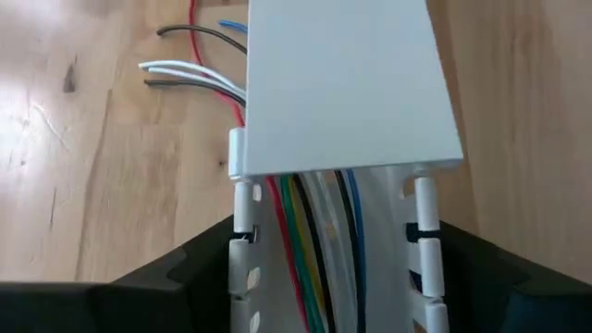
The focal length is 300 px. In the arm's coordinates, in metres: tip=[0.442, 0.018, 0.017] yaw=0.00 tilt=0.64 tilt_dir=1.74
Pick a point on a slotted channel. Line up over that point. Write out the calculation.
Slotted channel: at (421, 230)
Spot straight below the gripper: (327, 224)
Gap right in the picture ≈ 0.027 m
Gap up in the picture ≈ -0.006 m
Picture right, in the arm's axes = (cos(yaw), sin(yaw)) = (cos(0.00), sin(0.00)) = (1.000, 0.000)
Picture up, in the arm's axes = (-sin(yaw), cos(yaw)) = (0.000, 1.000)
Move = gap right * picture right + gap up * picture up = 0.027 * (1.000, 0.000) + (-0.006) * (0.000, 1.000) = (0.027, -0.006) m
New position = tip + move = (0.442, 0.018) + (0.027, -0.006) = (0.469, 0.012) m
Length of the move = sqrt(0.027^2 + (-0.006)^2) = 0.028 m
Lined up to begin with (within 0.02 m)? 0.028 >= 0.02, so no
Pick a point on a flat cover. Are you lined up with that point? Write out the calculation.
Flat cover: at (342, 83)
Spot straight below the gripper: (327, 224)
Gap right in the picture ≈ 0.008 m
Gap up in the picture ≈ 0.035 m
Picture right, in the arm's axes = (cos(yaw), sin(yaw)) = (cos(0.00), sin(0.00)) = (1.000, 0.000)
Picture up, in the arm's axes = (-sin(yaw), cos(yaw)) = (0.000, 1.000)
Move = gap right * picture right + gap up * picture up = 0.008 * (1.000, 0.000) + 0.035 * (0.000, 1.000) = (0.008, 0.035) m
New position = tip + move = (0.442, 0.018) + (0.008, 0.035) = (0.450, 0.053) m
Length of the move = sqrt(0.008^2 + 0.035^2) = 0.036 m
Lined up (within 0.02 m)? 0.036 >= 0.02, so no
